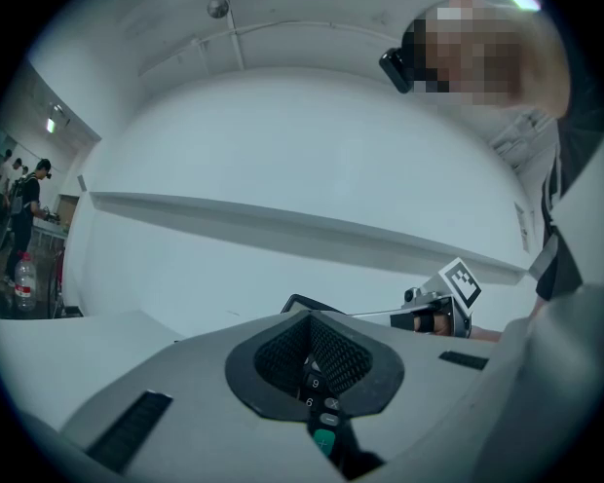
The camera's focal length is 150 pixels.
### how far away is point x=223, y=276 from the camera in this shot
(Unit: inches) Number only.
25.3

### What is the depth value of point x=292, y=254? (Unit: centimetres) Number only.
65.8

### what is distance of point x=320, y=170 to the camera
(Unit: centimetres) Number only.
59.1

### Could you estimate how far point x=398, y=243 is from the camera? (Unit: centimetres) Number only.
65.4

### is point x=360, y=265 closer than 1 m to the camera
yes

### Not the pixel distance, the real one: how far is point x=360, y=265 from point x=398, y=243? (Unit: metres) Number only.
0.236

